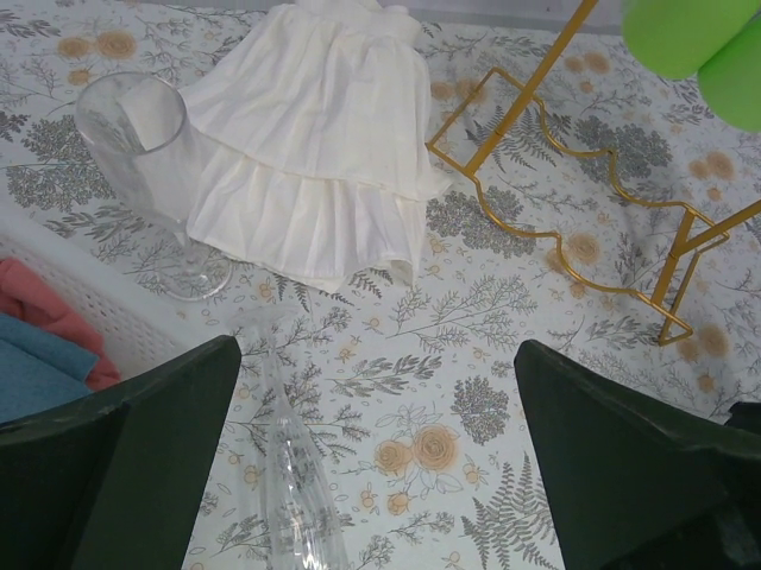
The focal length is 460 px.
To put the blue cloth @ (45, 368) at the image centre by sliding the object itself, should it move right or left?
right

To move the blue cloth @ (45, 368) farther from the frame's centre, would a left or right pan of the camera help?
right

